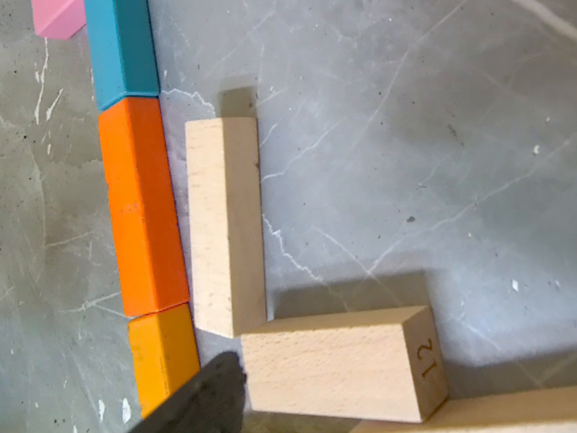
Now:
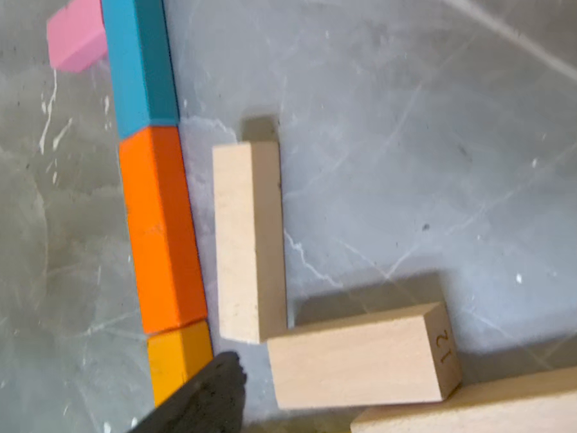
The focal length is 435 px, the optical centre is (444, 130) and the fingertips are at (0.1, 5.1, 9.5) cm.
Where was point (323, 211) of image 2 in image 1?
[302, 196]
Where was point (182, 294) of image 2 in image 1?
[161, 277]
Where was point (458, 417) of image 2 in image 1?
out of view
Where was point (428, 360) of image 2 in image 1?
[406, 374]
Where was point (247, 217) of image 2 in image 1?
[220, 199]
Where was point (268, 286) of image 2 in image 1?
[244, 276]
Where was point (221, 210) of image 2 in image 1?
[194, 191]
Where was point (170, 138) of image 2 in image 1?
[150, 111]
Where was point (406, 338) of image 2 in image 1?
[383, 347]
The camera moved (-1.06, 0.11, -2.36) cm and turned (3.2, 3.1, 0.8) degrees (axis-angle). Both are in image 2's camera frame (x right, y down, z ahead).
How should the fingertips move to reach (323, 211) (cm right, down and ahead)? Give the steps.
Match in image 1: (302, 196)
Lens distortion: small
Without the rotation = (302, 196) rotated by (-3.2, -3.1, -0.8) degrees = (275, 225)
Disparity in x = 275 - 323 = -48 px
Pixels from centre = 275 - 444 = -169 px
Depth = (focal length * move right - pixels from centre * move ahead) / disparity = (435 * (-1.06) - (-169) * (-2.36)) / (-48) = (-461.1 - 398.84) / (-48) = -859.94 / (-48) = 17.9 cm
Right of the camera = (x - centre x) * depth / focal length = (323 - 444) * 17.9 / 435 = -5.0 cm
Down from the camera = (y - centre y) * depth / focal length = (211 - 130) * 17.9 / 435 = 3.3 cm
From the fingertips = (right, down, depth) - fingertips = (-5.0, 3.3, 17.9) - (0.1, 5.1, 9.5) = (-5.1, -1.8, 8.4) cm
Between the fingers? no
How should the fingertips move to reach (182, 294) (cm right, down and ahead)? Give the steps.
Match in image 1: (161, 277)
Lens distortion: small
Without the rotation = (161, 277) rotated by (-3.2, -3.1, -0.8) degrees = (122, 315)
Disparity in x = 122 - 182 = -60 px
Pixels from centre = 122 - 444 = -322 px
Depth = (focal length * move right - pixels from centre * move ahead) / disparity = (435 * (-1.06) - (-322) * (-2.36)) / (-60) = (-461.1 - 759.92) / (-60) = -1221.02 / (-60) = 20.4 cm
Right of the camera ~ -12.4 cm
Down from the camera ~ 7.2 cm
From the fingertips = (right, down, depth) - fingertips = (-12.4, 7.2, 20.4) - (0.1, 5.1, 9.5) = (-12.5, 2.1, 10.9) cm
Between the fingers? no
